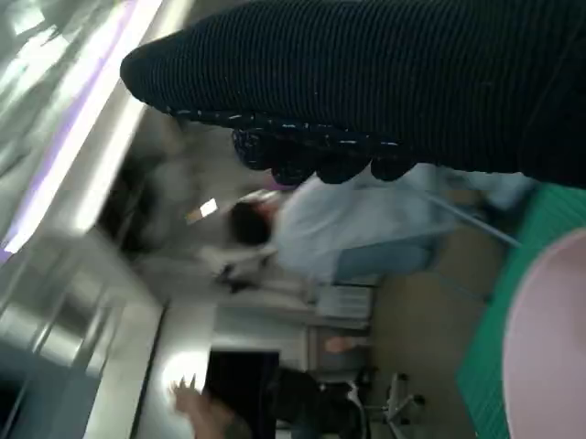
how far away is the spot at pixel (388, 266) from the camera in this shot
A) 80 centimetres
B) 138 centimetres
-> B) 138 centimetres
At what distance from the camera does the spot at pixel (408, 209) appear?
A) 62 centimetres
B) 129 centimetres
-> B) 129 centimetres
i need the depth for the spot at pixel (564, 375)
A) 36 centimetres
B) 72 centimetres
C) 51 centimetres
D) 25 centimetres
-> D) 25 centimetres
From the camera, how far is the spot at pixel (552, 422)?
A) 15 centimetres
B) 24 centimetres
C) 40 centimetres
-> B) 24 centimetres
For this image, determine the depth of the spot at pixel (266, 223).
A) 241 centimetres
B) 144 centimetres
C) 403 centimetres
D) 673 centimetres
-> B) 144 centimetres
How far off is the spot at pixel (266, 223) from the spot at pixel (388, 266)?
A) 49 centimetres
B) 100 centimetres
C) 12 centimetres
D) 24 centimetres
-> A) 49 centimetres
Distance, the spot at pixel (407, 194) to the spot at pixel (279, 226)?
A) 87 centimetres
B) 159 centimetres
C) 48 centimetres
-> C) 48 centimetres
